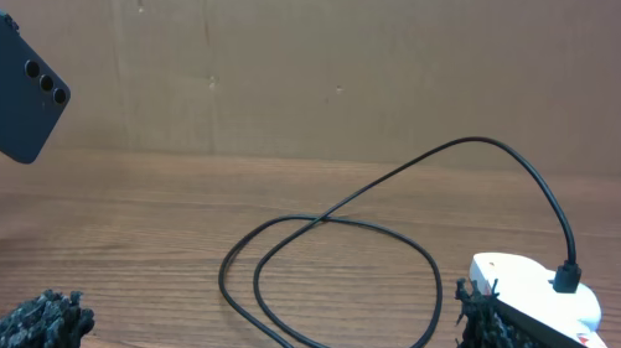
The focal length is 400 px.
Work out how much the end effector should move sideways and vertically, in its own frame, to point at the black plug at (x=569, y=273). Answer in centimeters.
20.1 cm right; 10.8 cm down
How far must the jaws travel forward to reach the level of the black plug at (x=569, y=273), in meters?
0.149 m
